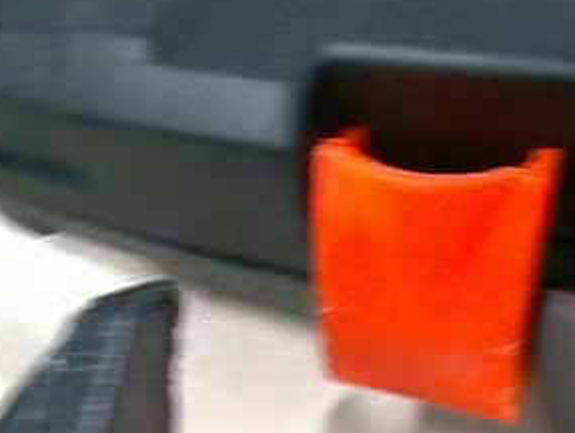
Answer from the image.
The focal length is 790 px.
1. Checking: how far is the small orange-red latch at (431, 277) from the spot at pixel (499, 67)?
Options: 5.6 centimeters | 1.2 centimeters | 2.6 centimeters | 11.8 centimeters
2.6 centimeters
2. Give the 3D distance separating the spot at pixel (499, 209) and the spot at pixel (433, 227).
0.8 centimeters.
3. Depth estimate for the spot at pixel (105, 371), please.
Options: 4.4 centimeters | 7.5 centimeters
7.5 centimeters
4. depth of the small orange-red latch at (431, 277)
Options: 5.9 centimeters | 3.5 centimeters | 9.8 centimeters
9.8 centimeters
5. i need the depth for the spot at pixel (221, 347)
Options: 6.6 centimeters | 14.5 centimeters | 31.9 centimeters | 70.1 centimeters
14.5 centimeters
